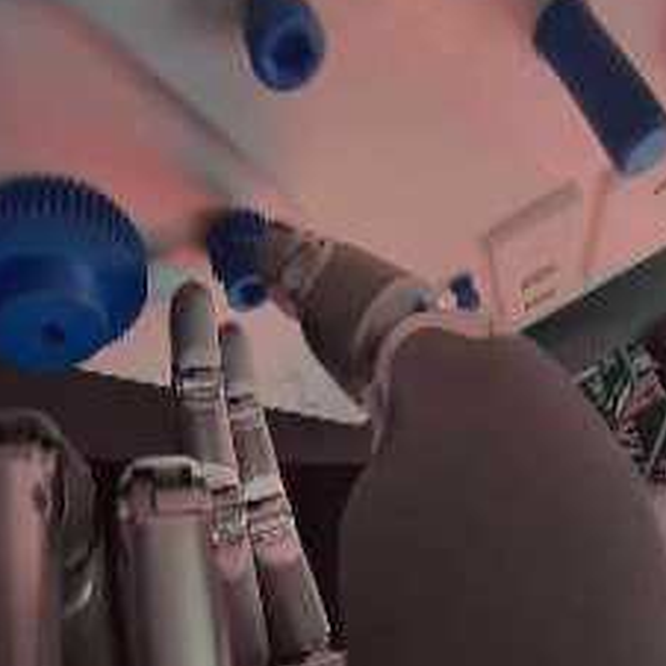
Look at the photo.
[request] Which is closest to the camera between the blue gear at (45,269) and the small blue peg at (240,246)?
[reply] The blue gear is nearer the lens.
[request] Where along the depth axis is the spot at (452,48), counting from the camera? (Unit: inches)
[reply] Roughly 4 inches.
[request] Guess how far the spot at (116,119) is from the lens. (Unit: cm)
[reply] About 9 centimetres.
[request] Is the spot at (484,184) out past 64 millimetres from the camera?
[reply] yes
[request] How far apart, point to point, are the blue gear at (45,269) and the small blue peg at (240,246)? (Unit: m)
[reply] Roughly 0.06 metres in a straight line.
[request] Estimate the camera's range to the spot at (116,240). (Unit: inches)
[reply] The spot at (116,240) sits about 4 inches away.
